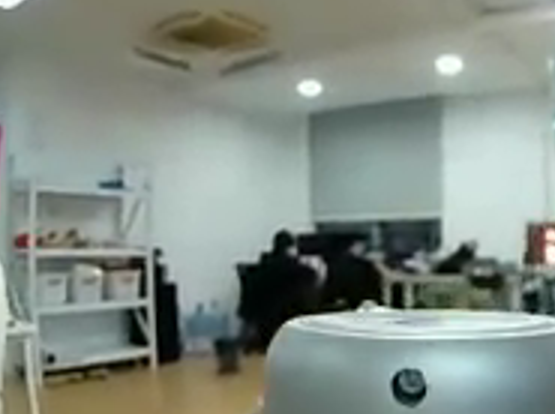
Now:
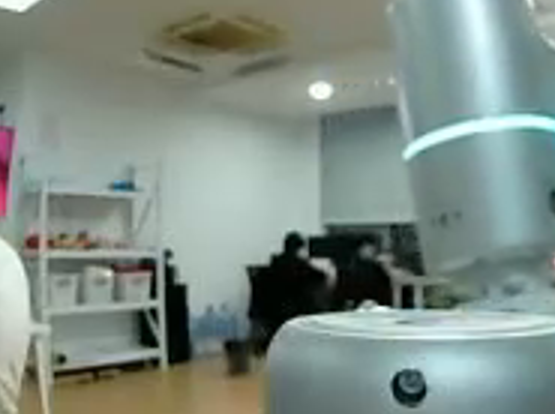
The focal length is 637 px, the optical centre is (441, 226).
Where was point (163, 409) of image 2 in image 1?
[152, 409]
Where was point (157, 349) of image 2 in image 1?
[147, 348]
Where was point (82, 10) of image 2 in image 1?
[71, 7]
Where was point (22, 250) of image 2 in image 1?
[11, 249]
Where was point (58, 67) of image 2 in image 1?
[47, 65]
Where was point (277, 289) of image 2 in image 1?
[267, 287]
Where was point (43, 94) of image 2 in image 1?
[31, 92]
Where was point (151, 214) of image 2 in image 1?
[140, 212]
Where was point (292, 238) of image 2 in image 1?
[282, 236]
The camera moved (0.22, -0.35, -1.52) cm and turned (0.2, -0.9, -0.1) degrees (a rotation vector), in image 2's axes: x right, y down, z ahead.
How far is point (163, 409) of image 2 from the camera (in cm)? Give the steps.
Same point in image 1: (152, 409)
Lens distortion: too large to triangulate
Depth by eye ≈ 361.3 cm
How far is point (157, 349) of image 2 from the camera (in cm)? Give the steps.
Same point in image 1: (147, 348)
Lens distortion: too large to triangulate
Depth by eye ≈ 482.8 cm
